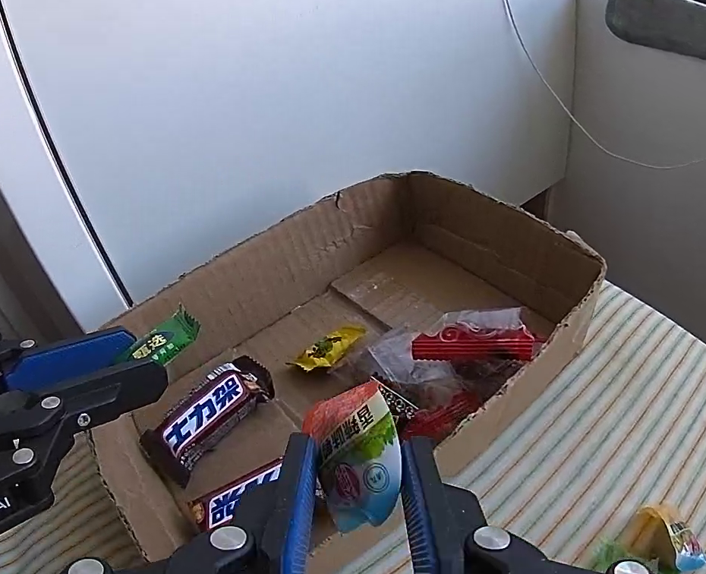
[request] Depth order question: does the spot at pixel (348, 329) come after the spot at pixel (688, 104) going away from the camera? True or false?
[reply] false
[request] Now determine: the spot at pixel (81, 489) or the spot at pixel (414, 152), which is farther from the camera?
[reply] the spot at pixel (414, 152)
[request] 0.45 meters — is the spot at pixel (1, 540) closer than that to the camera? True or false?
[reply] true
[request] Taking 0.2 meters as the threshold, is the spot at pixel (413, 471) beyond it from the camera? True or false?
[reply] false
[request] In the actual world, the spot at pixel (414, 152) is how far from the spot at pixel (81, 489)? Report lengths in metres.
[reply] approximately 0.404 meters
